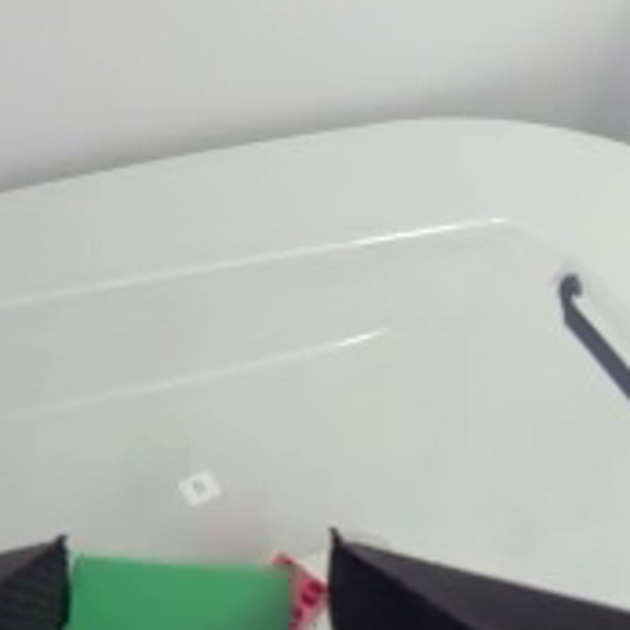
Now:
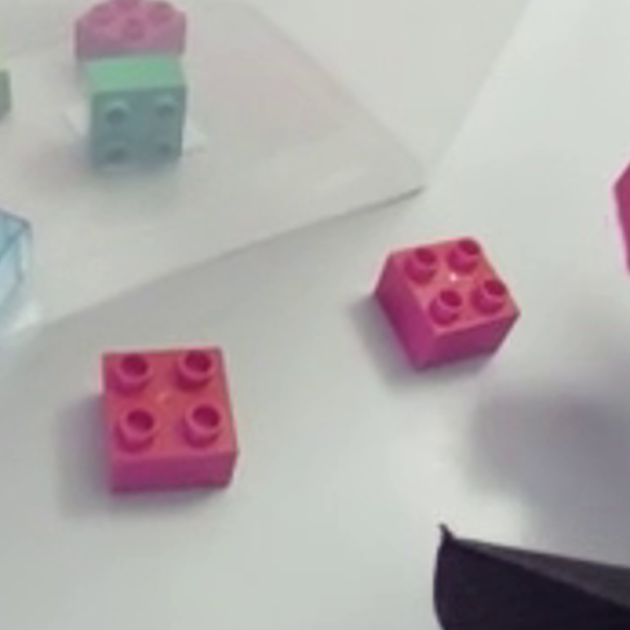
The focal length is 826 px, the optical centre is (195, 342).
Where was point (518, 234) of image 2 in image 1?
out of view
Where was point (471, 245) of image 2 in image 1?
out of view
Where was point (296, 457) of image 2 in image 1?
out of view
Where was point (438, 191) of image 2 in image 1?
out of view
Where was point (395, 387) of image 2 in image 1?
out of view
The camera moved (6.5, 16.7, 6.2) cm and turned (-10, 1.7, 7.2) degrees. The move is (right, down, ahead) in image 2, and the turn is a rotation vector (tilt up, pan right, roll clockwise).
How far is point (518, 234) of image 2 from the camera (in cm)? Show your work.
In image 1: out of view, so can't triangulate
Estimated depth ≈ 27.8 cm
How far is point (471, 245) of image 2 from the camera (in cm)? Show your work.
In image 1: out of view, so can't triangulate
Estimated depth ≈ 24.4 cm
